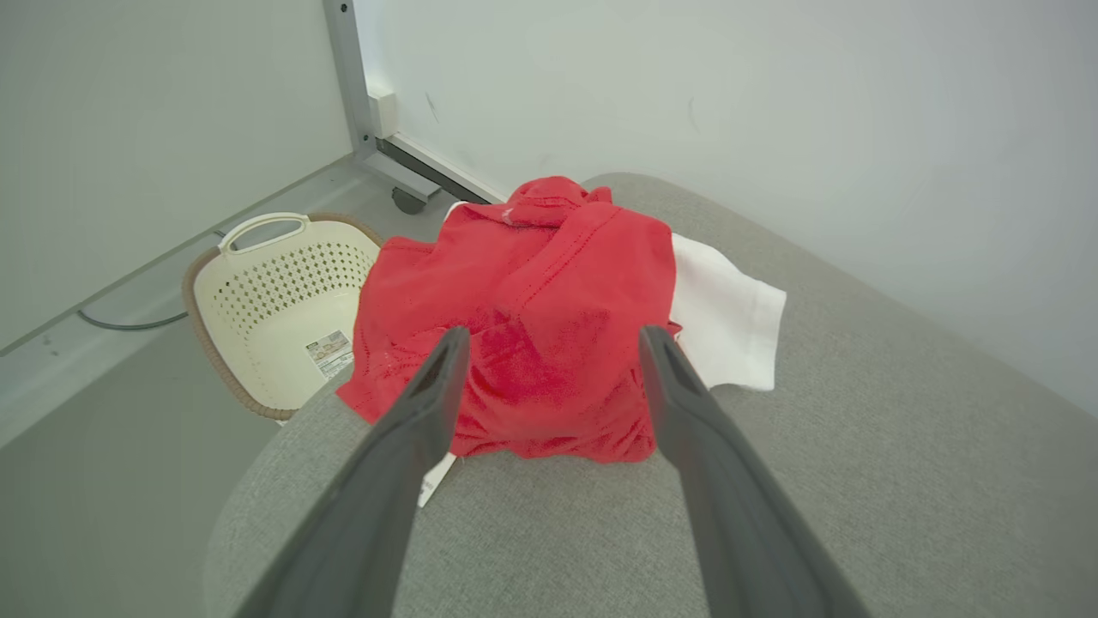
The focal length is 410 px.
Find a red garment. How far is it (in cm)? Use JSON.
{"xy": [532, 293], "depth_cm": 19.6}
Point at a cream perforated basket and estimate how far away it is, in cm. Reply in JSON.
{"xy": [262, 226], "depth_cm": 60.7}
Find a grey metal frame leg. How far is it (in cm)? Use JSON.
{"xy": [343, 86], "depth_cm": 69.9}
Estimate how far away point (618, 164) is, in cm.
62.0
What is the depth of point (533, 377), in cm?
19.5
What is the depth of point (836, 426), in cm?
27.4
